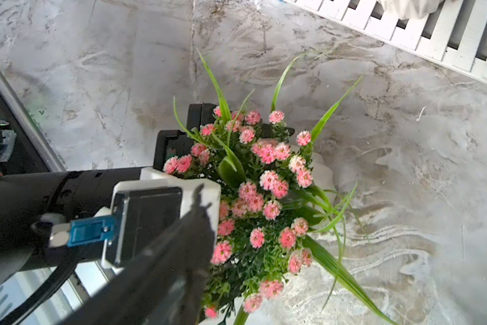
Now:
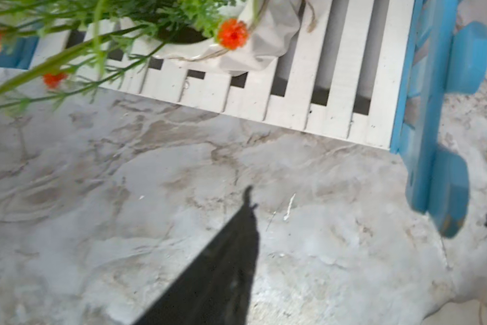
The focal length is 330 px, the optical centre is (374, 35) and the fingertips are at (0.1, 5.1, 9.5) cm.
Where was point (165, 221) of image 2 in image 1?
[340, 104]
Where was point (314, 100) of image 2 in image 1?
[449, 45]
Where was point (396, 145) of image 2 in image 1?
out of view
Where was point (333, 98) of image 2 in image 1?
[462, 46]
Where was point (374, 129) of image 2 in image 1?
out of view
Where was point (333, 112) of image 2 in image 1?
[462, 54]
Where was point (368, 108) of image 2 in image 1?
[486, 57]
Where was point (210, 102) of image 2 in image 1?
[382, 33]
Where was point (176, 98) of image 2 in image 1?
[362, 27]
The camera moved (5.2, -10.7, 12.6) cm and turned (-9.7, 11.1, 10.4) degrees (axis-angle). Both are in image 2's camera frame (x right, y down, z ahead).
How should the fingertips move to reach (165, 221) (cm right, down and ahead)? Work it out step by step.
Match in image 1: (340, 104)
Lens distortion: small
Without the rotation = (340, 104) rotated by (9.7, -11.1, -10.4) degrees = (283, 60)
Disparity in y = 60 - 221 = -161 px
Pixels from centre = 60 - 35 = 25 px
Depth = (focal length × move down - pixels from centre × move ahead) / disparity = (330 × (-10.7) - 25 × 12.6) / (-161) = (-3531 - 315) / (-161) = -3846 / (-161) = 23.9 cm
Right of the camera ≈ -15.1 cm
Down from the camera ≈ 12.6 cm
From the fingertips = (right, down, depth) - fingertips = (-15.1, 12.6, 23.9) - (0.1, 5.1, 9.5) = (-15.2, 7.5, 14.4) cm
If I closed now, would that point be between the fingertips? no
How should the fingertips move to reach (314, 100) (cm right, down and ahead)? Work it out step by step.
Match in image 1: (449, 45)
Lens distortion: small
Without the rotation = (449, 45) rotated by (9.7, -11.1, -10.4) degrees = (380, -18)
Disparity in y = -18 - 100 = -118 px
Pixels from centre = -18 - 35 = -53 px
Depth = (focal length × move down - pixels from centre × move ahead) / disparity = (330 × (-10.7) - (-53) × 12.6) / (-118) = (-3531 - (-667.8)) / (-118) = -2863.2 / (-118) = 24.3 cm
Right of the camera ≈ -4.4 cm
Down from the camera ≈ 4.4 cm
From the fingertips = (right, down, depth) - fingertips = (-4.4, 4.4, 24.3) - (0.1, 5.1, 9.5) = (-4.5, -0.7, 14.8) cm
If I closed now, would that point be between the fingertips? no
